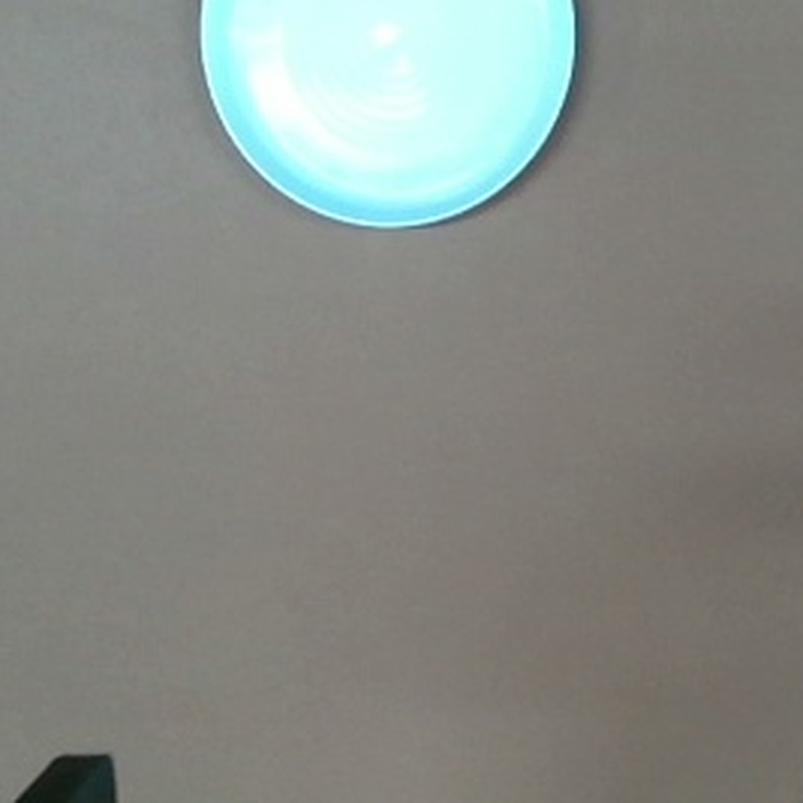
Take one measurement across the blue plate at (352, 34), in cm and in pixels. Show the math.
Real size ≈ 18.4 cm
Endpoints: (203, 34), (572, 34)
Size in the image = 572 − 203 = 369 px
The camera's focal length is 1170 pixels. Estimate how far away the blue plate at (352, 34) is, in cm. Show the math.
Depth = focal length × real size ÷ size in the image = 1170 × 18.4 ÷ 369 = 58.3 cm
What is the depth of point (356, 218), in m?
0.592
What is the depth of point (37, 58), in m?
0.599
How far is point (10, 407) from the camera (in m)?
0.632
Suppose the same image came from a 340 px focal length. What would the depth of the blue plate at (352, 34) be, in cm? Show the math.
Depth = focal length × real size ÷ size in the image = 340 × 18.4 ÷ 369 = 17.0 cm
